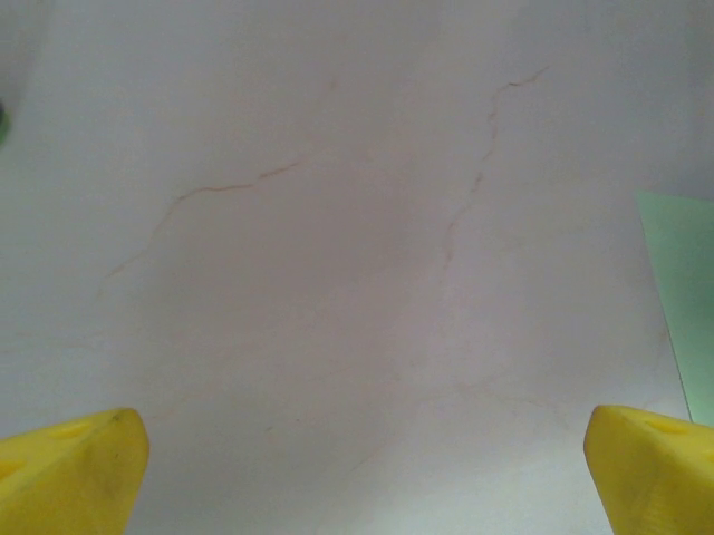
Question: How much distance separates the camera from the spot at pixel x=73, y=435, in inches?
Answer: 3.1in

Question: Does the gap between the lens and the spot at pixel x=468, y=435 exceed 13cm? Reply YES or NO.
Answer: YES

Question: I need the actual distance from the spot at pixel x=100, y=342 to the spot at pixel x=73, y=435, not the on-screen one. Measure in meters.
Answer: 0.142m

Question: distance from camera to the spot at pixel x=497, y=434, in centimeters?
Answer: 24.3cm

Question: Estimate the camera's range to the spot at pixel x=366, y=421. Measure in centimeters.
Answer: 22.5cm

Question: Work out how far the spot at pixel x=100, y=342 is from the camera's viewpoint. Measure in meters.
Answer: 0.203m

